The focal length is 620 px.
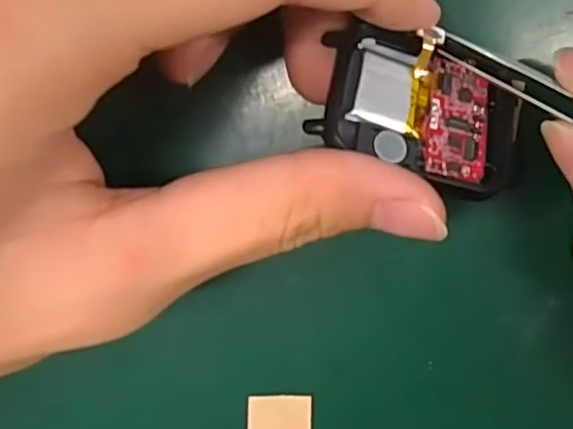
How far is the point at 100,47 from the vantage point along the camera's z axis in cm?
9.0

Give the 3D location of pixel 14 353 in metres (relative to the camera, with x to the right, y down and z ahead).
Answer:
(-0.043, 0.022, 0.119)

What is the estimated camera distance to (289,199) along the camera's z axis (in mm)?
119

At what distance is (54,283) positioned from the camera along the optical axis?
0.115 meters

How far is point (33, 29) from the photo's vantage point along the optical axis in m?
0.084

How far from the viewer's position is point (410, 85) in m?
0.135

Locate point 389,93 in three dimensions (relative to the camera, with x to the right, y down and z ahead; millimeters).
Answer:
(23, -27, 133)

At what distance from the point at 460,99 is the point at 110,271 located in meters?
0.080

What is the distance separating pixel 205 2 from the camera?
9.6 centimetres

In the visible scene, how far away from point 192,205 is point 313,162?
0.023 metres

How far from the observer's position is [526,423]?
0.536 ft

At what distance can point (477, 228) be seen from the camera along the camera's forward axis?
0.506ft

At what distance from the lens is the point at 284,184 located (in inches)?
4.67

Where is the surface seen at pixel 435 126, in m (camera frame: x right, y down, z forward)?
(0.033, -0.020, 0.134)
